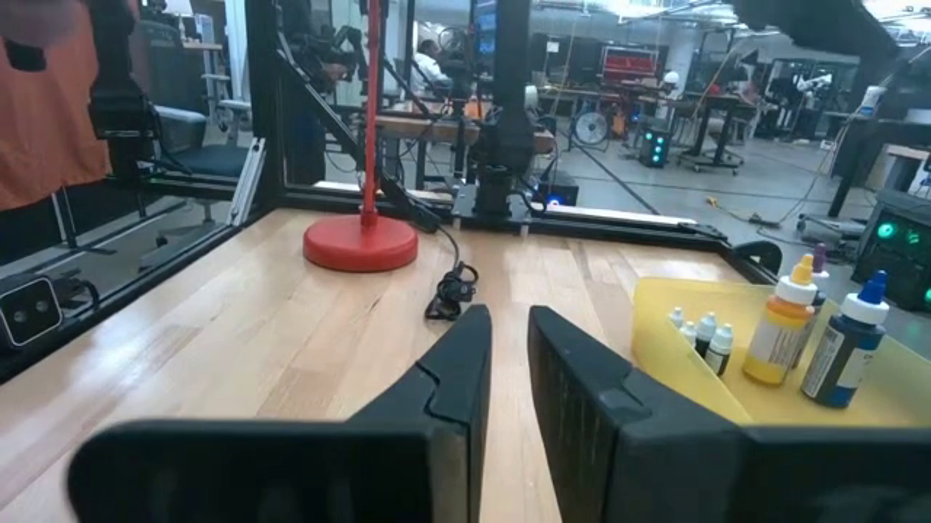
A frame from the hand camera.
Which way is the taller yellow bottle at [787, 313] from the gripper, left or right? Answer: right
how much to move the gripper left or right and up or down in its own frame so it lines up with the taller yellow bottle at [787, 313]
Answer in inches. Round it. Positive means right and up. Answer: 10, -5
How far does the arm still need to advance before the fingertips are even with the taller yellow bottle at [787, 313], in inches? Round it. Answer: 10
